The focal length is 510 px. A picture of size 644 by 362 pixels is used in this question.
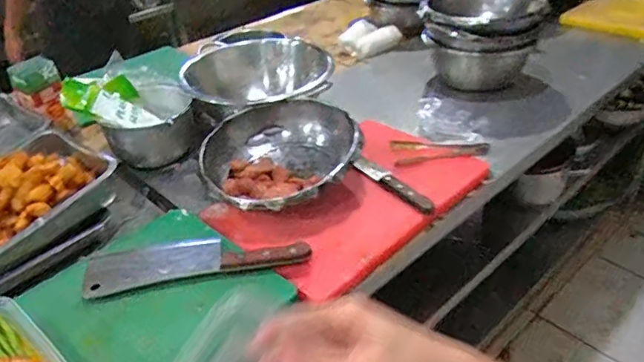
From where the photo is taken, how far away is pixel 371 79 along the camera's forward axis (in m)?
1.42

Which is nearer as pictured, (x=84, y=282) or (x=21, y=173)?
(x=84, y=282)

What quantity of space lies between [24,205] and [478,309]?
1.58m

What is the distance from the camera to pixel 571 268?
1947 mm

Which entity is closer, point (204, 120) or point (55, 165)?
point (55, 165)

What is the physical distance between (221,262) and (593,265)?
1.75 metres

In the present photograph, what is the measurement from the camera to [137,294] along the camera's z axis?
0.73 m

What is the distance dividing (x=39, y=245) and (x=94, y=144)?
38.8cm

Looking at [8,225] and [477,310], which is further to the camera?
[477,310]

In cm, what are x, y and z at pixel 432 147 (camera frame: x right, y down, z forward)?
(21.8, -6.5, 100.4)

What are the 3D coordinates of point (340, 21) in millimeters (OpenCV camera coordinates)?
(64, -535, 1721)

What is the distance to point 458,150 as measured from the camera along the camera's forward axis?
3.295 feet

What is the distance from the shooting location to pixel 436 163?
991mm

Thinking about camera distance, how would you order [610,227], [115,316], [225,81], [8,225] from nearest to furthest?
[115,316]
[8,225]
[225,81]
[610,227]

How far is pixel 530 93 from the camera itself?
1.31 meters

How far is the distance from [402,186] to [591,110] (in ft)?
2.96

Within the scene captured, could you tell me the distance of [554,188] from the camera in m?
1.51

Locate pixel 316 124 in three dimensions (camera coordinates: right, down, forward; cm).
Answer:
(-1.1, -10.8, 97.2)

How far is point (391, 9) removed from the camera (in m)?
1.61

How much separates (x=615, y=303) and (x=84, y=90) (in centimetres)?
189.8

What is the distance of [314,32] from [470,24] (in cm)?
75.3

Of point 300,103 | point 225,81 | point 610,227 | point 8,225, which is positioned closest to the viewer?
point 8,225

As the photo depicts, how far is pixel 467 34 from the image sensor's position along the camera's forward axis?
3.818 feet
